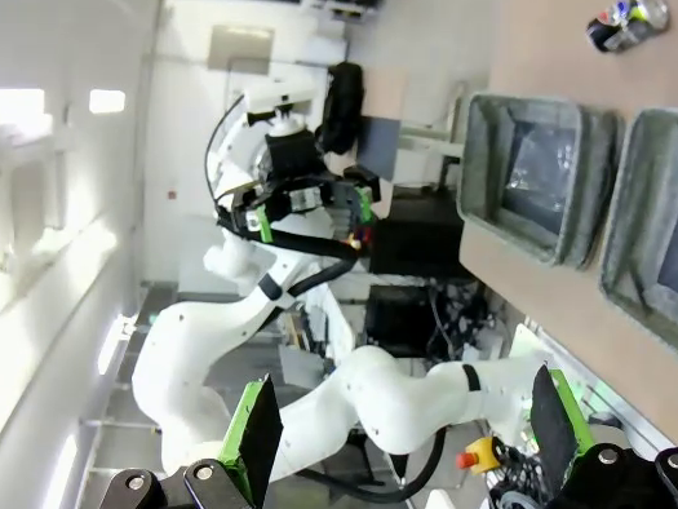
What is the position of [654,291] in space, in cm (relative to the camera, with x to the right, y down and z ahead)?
(36.0, 4.2, 46.1)

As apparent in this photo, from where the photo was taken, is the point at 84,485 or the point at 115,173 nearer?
the point at 84,485

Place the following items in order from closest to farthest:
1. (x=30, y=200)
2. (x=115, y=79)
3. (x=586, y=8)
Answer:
(x=586, y=8) → (x=30, y=200) → (x=115, y=79)

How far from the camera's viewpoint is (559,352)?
836 mm

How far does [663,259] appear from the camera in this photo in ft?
1.49

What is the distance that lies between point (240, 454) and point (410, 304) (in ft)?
9.36

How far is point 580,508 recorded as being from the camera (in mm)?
83

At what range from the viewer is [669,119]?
405 mm

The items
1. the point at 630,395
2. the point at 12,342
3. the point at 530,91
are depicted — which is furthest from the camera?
the point at 12,342

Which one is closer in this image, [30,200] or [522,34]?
[522,34]

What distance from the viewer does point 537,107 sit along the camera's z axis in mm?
684

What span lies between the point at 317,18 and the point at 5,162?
4108 millimetres

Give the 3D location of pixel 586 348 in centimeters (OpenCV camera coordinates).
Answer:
(33.9, 12.9, 58.3)

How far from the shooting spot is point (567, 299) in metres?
0.63

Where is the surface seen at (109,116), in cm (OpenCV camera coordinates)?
(-214.4, -127.1, 394.3)

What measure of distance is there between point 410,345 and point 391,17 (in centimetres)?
307.6

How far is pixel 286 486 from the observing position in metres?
3.39

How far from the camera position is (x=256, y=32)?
512.7 cm

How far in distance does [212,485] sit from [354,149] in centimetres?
224.4

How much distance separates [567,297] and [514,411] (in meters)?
0.28

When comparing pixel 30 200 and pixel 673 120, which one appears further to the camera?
pixel 30 200

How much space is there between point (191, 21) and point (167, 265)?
300.3 centimetres

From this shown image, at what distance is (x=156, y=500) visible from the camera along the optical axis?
0.10m
